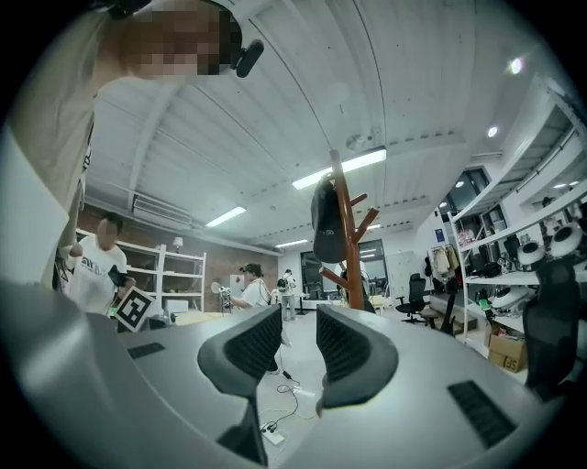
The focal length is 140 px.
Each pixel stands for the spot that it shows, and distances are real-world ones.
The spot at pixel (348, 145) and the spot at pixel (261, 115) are 0.96 meters apart.
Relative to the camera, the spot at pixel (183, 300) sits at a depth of 2.38 meters.
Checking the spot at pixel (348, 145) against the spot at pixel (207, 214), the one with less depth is the spot at pixel (348, 145).
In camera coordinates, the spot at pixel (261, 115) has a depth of 1.16 meters.
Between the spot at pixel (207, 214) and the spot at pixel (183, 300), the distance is 2.10 meters.
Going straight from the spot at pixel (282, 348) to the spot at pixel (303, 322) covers 1.77 meters.
